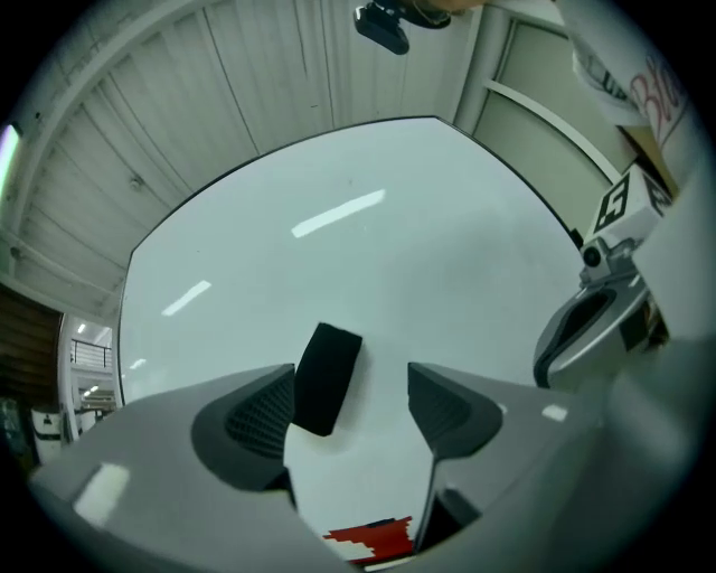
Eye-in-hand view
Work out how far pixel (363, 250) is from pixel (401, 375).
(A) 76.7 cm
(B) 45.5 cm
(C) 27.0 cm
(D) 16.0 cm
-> (D)
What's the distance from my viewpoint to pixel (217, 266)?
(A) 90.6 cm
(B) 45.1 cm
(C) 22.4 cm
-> (C)
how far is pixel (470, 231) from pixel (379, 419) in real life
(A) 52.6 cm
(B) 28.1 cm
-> (B)
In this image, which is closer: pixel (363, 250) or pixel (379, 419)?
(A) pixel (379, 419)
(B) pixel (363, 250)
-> (A)
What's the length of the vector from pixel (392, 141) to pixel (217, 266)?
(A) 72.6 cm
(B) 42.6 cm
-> (B)
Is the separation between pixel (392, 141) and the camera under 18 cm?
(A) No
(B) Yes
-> (A)
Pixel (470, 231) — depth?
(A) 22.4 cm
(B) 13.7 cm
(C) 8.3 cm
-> (A)
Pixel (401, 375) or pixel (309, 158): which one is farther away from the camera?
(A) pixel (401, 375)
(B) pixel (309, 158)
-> (B)
